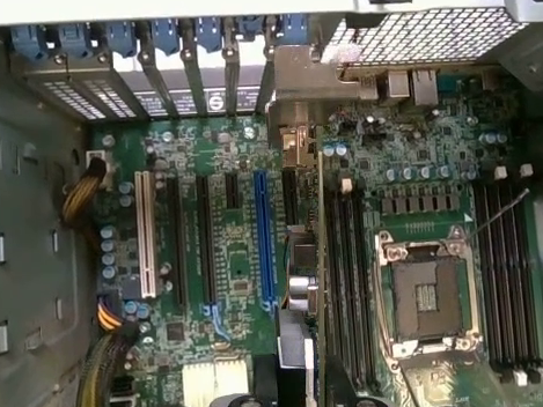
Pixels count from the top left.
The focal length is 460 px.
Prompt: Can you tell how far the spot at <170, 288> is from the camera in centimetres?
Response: 31.9

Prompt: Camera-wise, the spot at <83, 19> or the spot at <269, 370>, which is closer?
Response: spot at <269, 370>

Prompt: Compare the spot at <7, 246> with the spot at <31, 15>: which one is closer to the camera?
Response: spot at <31, 15>

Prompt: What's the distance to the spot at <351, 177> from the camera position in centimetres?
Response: 33.1

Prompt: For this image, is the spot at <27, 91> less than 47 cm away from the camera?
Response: yes

